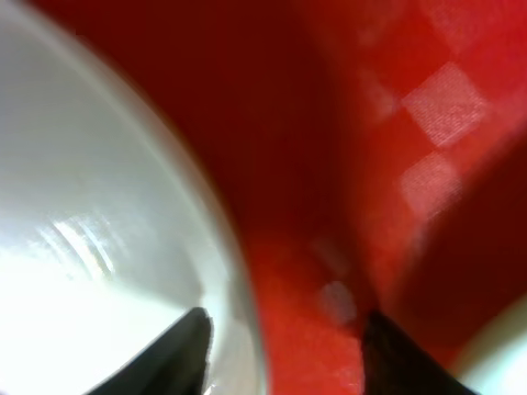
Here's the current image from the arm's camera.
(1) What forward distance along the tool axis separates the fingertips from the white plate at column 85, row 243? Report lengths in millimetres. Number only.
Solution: 13
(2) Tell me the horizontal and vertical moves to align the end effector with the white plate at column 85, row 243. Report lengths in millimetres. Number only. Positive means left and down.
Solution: [+56, -18]
